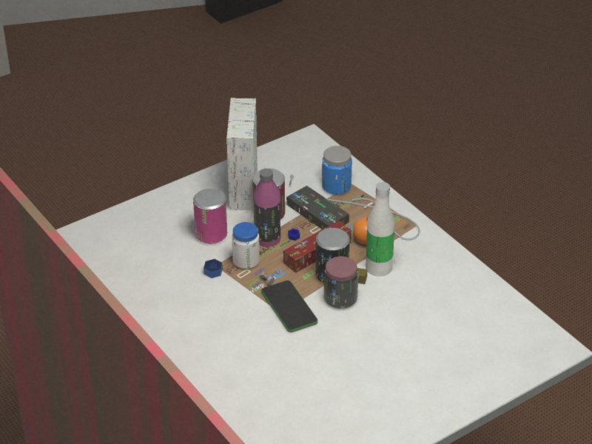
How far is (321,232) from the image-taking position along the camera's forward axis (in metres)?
3.071

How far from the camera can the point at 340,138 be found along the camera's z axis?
5.022m

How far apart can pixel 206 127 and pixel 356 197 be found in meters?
1.817

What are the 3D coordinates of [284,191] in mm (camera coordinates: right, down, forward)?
(-26, -71, 3241)

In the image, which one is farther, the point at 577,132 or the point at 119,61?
the point at 119,61

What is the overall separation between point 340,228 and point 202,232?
0.313 meters

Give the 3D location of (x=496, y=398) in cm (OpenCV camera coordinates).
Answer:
(40.6, 35.7, 284.1)

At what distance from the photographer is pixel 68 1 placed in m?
5.603

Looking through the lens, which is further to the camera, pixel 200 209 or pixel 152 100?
pixel 152 100

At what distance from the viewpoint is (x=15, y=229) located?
2.954 metres

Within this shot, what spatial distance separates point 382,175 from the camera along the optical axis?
485.8 centimetres

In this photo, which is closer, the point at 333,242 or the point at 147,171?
the point at 333,242

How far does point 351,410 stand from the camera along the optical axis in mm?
2816

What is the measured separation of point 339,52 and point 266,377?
9.056 feet

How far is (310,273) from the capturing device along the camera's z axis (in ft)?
10.282

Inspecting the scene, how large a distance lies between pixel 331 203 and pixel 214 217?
0.972ft

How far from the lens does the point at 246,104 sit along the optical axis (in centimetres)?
327.4
